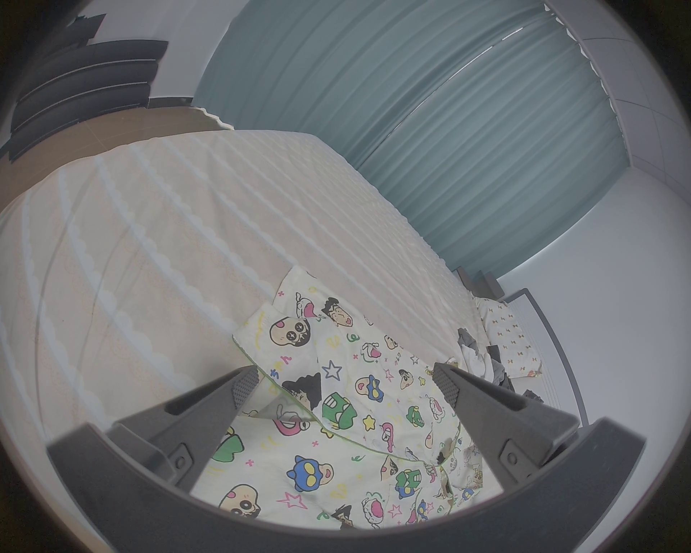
Between point (497, 375) and point (515, 243), the one that comes first in depth is point (497, 375).
Between point (333, 185) and point (369, 154), the one that comes first in depth is point (333, 185).
Between point (468, 266) and point (492, 175), the one that comes first in depth is point (492, 175).
